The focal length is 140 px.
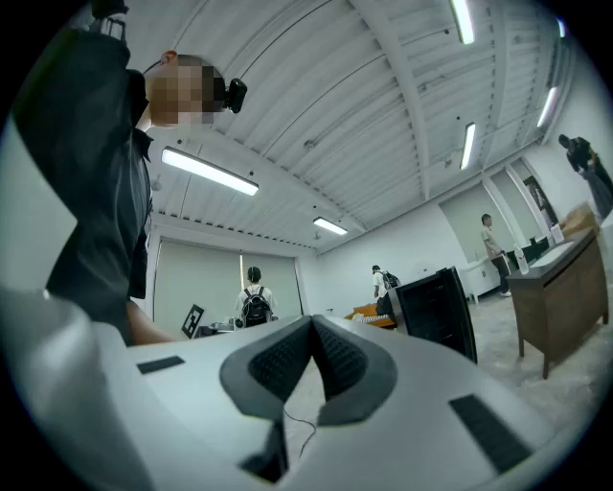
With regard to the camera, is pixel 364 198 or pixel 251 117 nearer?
pixel 251 117

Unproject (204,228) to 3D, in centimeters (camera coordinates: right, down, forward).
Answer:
(-215.4, -32.6, 252.6)

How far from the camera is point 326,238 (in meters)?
4.47

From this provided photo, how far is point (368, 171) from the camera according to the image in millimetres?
2242

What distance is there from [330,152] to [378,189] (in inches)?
58.02

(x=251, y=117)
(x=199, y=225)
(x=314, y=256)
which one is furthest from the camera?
(x=314, y=256)

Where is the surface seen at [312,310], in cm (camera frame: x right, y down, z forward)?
(3.9, 188.1, 395.8)

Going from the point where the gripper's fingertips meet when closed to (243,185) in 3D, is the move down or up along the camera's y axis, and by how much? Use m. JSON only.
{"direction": "up", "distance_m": 0.779}

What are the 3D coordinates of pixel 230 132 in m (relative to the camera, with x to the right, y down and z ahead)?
(-0.910, -1.260, 1.262)

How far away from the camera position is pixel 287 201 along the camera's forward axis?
2.60m

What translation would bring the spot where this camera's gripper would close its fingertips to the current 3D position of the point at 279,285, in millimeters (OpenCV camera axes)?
(-857, 1034, 3658)

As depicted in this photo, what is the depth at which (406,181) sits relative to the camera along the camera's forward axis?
2.62m

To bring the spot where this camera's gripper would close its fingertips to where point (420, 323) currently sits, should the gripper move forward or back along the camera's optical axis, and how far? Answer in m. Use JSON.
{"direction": "forward", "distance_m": 0.763}

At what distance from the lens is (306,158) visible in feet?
6.02

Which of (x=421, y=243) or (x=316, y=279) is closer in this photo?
(x=421, y=243)

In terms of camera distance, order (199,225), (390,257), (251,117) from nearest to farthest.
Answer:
(251,117), (199,225), (390,257)

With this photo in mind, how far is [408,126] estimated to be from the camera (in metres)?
1.48

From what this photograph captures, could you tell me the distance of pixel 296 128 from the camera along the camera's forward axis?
141.9 centimetres

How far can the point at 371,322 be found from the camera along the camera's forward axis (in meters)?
2.98

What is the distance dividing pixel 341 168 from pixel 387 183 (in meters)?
1.18

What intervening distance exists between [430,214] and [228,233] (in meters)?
4.95

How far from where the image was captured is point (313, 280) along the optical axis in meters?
4.45

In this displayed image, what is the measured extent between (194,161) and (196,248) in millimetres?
2037

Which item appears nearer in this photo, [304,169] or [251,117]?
[251,117]

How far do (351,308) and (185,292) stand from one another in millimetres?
4047

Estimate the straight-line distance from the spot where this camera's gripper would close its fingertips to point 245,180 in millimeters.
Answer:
1861

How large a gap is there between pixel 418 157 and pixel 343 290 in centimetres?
378.6
